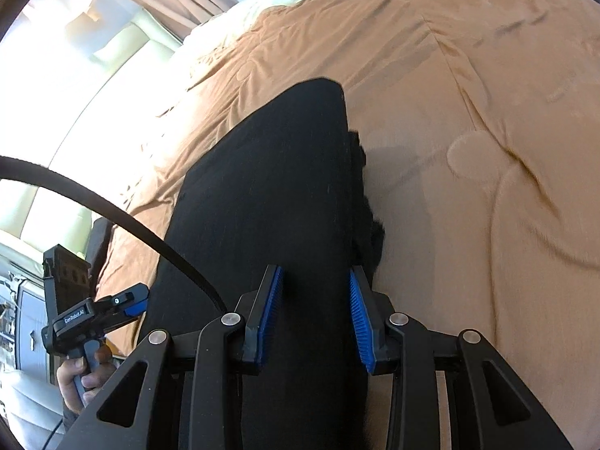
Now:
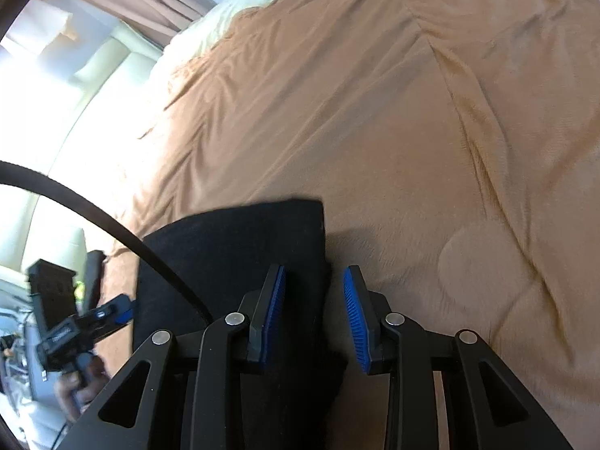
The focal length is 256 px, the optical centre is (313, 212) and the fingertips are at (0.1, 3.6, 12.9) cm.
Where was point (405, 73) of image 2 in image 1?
[418, 56]
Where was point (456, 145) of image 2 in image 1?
[452, 91]
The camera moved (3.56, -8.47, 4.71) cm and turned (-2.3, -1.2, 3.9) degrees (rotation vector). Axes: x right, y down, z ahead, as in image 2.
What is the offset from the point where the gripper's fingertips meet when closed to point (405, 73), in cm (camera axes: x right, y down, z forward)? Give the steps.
Match in image 1: (418, 56)
Lens distortion: too large to triangulate
Depth by eye ≈ 18.5 cm
Right of the camera ≈ 7.9 cm
Down from the camera ≈ -11.8 cm
Offset = (right, down, depth) − fingertips = (7.9, -11.8, 18.5) − (0.1, 3.6, 12.9) = (7.8, -15.4, 5.6) cm
Would closing now pinch that exact spot? no
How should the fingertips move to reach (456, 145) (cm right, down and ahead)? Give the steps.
Match in image 1: (452, 91)
Lens distortion: too large to triangulate
Depth by eye ≈ 14.3 cm
Right of the camera ≈ 9.3 cm
Down from the camera ≈ -4.3 cm
Offset = (right, down, depth) − fingertips = (9.3, -4.3, 14.3) − (0.1, 3.6, 12.9) = (9.2, -7.9, 1.4) cm
Would closing now pinch that exact spot? no
